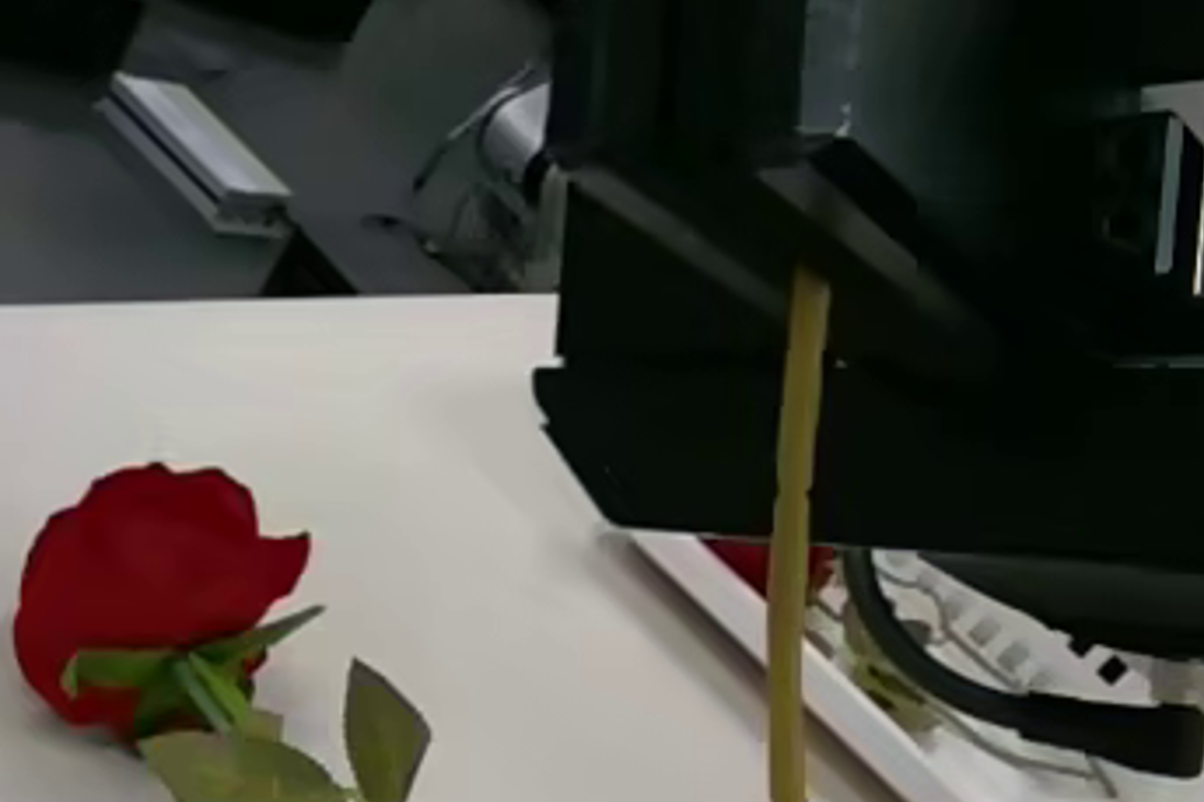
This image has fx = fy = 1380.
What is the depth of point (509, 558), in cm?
67.0
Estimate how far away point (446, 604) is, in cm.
60.2
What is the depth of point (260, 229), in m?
2.705
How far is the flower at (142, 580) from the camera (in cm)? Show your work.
Real size ≈ 8.6 cm
Edge pixels: (25, 679), (245, 494)
Size in the image = √((245 − 25)² + (679 − 494)²) = 287 px
Depth = focal length × real size ÷ size in the image = 1380 × 8.6 ÷ 287 = 41.4 cm
